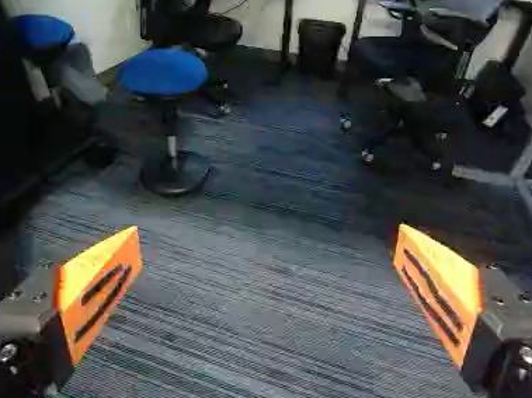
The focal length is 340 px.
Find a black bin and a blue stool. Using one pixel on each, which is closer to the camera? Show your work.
Black bin: pixel (320, 37), depth ≈ 268.5 cm
Blue stool: pixel (160, 74), depth ≈ 124.7 cm
Compare the depths: 124.7 < 268.5
Closer: blue stool
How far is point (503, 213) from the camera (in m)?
1.523
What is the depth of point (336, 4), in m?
2.753
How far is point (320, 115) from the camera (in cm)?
224.4
